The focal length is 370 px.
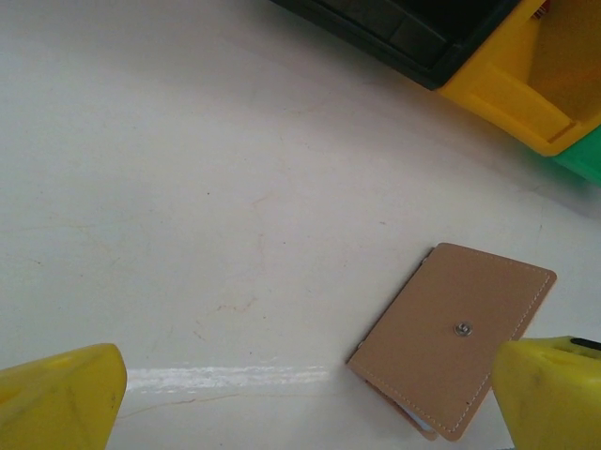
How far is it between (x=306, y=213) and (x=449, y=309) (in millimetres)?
102

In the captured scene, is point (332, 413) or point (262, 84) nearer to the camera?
point (262, 84)

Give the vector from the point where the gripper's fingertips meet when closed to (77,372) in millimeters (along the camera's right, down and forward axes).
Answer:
(-49, -4, -17)

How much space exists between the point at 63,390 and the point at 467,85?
0.762 feet

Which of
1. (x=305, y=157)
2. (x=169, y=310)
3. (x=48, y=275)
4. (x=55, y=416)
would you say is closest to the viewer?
(x=55, y=416)

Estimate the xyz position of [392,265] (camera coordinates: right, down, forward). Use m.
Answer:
(0.061, 0.028, 0.246)

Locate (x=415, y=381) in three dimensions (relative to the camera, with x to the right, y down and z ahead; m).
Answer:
(0.062, 0.085, 0.200)

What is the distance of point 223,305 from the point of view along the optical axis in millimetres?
197

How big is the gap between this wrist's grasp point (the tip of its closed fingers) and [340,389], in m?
0.158

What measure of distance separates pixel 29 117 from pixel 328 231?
0.156 meters

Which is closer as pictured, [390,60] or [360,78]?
[390,60]

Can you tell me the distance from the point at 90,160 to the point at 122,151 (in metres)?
0.014

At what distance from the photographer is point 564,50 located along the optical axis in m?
0.273

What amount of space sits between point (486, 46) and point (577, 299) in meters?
0.276

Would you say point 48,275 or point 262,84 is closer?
point 48,275

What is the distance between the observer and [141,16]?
17.2 cm

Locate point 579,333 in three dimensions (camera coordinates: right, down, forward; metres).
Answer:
(0.268, 0.105, 0.352)

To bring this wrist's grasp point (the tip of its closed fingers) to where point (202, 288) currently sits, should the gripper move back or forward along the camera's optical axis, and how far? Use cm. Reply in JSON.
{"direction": "forward", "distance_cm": 9.8}

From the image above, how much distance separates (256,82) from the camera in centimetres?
19.8

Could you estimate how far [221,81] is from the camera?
7.46 inches

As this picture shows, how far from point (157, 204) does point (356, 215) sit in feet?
0.381

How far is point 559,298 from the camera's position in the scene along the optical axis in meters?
0.334

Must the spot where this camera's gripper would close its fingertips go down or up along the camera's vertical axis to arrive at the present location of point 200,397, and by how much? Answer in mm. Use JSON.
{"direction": "down", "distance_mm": 57}

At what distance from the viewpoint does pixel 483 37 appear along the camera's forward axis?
7.60 inches

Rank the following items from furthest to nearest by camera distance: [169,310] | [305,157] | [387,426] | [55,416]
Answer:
[387,426] → [305,157] → [169,310] → [55,416]

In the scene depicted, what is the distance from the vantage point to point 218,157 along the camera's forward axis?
191 millimetres

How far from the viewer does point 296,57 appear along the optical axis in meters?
0.207
